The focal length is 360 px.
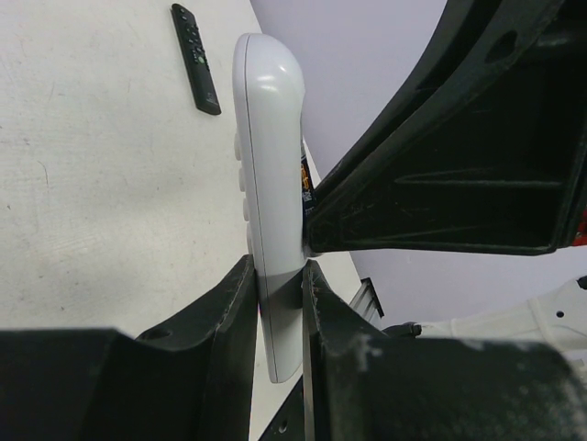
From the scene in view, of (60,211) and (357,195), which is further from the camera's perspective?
(60,211)

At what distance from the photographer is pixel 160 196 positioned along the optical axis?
34.9 cm

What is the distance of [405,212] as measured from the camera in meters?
0.12

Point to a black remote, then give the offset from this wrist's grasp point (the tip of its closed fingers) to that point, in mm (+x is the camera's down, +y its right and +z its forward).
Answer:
(195, 58), offset (-231, -119, 313)

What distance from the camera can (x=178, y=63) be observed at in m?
0.45

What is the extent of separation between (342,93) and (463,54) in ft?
2.19

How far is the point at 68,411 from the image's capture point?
1.18 inches

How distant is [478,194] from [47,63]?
0.33 meters

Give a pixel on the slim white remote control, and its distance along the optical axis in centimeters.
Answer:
[271,137], 9.9 centimeters

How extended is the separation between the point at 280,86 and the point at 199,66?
42.4cm

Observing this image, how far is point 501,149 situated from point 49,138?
298 mm

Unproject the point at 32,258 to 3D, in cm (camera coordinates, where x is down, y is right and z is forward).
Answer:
(2.2, -16.9, 23.3)

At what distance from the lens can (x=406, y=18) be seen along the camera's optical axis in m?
0.67

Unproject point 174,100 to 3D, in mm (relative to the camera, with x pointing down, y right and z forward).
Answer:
(-144, -136, 417)

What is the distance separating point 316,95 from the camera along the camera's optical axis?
76.2 centimetres

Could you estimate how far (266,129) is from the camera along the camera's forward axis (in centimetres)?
9.7

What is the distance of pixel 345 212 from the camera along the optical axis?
4.71 inches

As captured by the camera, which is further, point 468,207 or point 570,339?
point 570,339

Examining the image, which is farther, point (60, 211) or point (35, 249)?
point (60, 211)
